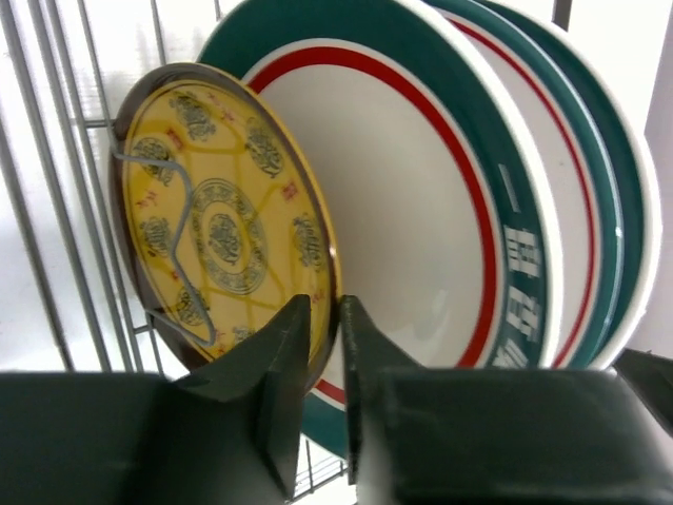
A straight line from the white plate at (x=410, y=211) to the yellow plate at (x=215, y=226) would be 8.6 cm long.
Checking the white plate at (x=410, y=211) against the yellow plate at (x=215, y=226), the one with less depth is the white plate.
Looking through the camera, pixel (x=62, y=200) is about 20.6 cm away.
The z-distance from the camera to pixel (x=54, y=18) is 18.6 cm.
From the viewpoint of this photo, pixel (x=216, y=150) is 16.5 cm away.
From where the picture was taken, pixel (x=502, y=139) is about 10.2 cm away.
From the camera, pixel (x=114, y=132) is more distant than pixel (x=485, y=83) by 9.9 cm.
